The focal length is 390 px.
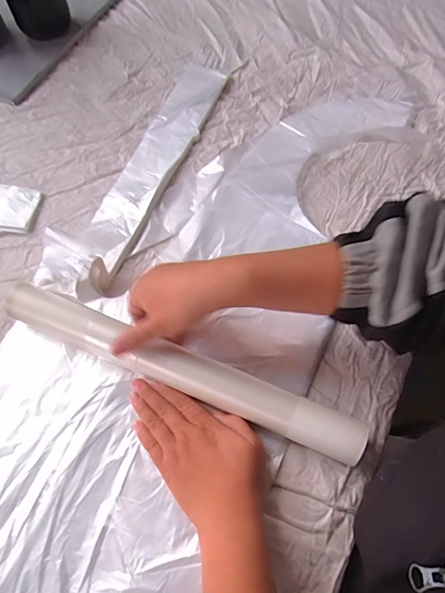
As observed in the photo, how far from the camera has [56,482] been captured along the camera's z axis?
33.4 centimetres

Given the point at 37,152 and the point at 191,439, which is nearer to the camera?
the point at 191,439

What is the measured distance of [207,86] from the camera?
579 millimetres

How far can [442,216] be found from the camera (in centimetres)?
30.5

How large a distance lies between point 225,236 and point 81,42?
0.447m

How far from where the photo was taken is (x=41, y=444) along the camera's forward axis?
355mm

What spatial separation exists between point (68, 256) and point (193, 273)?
0.525ft

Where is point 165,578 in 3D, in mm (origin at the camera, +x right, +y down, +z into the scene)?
(-47, 231, 298)

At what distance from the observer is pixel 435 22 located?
636 mm

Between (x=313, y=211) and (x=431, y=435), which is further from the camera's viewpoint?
(x=313, y=211)

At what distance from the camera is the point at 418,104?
1.829ft

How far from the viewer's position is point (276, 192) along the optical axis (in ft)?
1.594

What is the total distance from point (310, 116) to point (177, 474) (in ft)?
1.557

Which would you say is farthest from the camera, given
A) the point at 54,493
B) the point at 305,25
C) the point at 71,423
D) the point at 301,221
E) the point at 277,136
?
the point at 305,25

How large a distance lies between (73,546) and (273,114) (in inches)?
21.66

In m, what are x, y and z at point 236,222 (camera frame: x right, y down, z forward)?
(0.016, -0.083, 0.471)

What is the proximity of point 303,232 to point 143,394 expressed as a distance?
0.818 ft

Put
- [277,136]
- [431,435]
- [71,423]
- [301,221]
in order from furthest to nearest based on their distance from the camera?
1. [277,136]
2. [301,221]
3. [71,423]
4. [431,435]

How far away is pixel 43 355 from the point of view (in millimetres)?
402

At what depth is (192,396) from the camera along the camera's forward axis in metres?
0.359

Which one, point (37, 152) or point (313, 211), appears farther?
point (37, 152)

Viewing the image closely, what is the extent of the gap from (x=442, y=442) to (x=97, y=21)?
78.3cm

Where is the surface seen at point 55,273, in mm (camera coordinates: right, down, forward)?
(-175, -22, 415)
